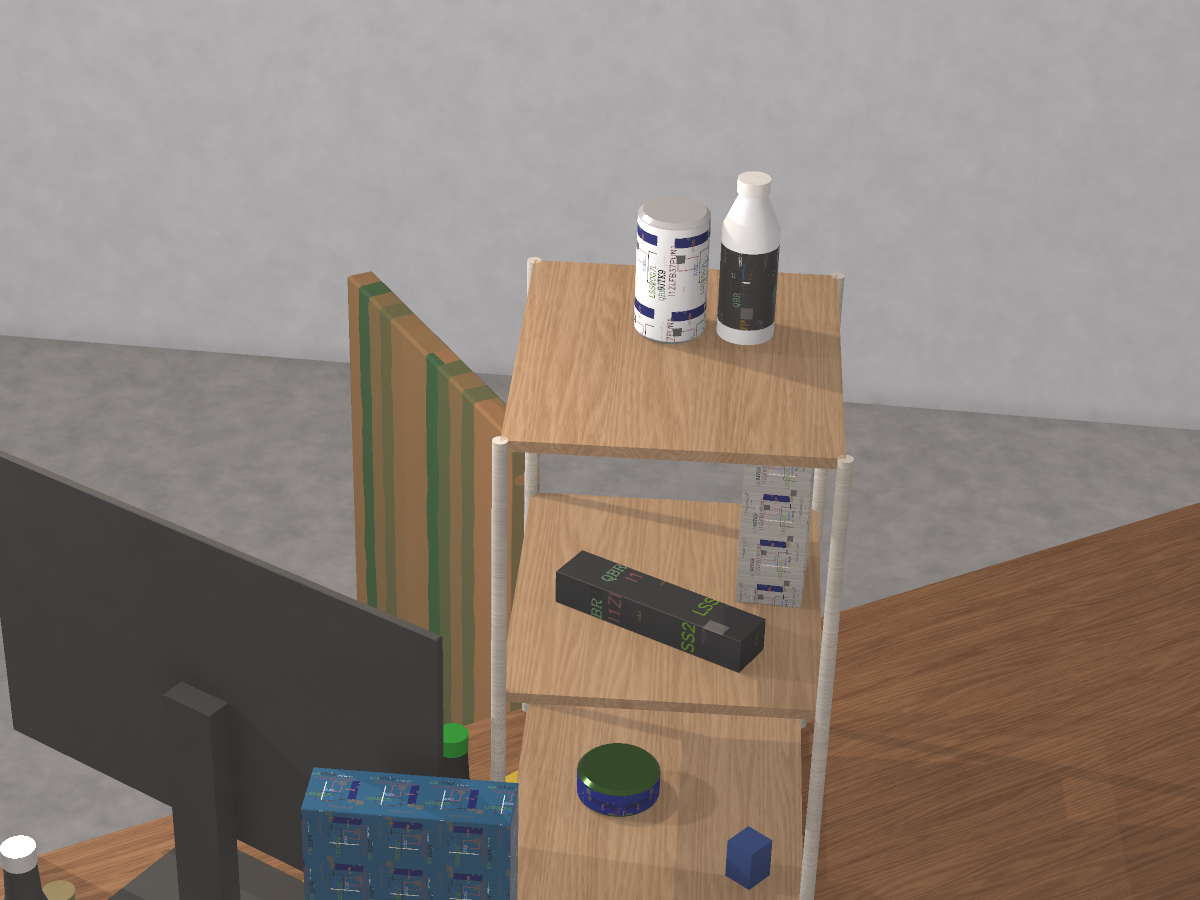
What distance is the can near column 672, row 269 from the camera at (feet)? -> around 7.3 feet
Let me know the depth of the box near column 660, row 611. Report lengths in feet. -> around 7.6 feet
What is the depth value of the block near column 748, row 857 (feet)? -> around 7.9 feet
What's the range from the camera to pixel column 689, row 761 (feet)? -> around 8.5 feet
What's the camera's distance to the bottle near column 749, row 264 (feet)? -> around 7.3 feet
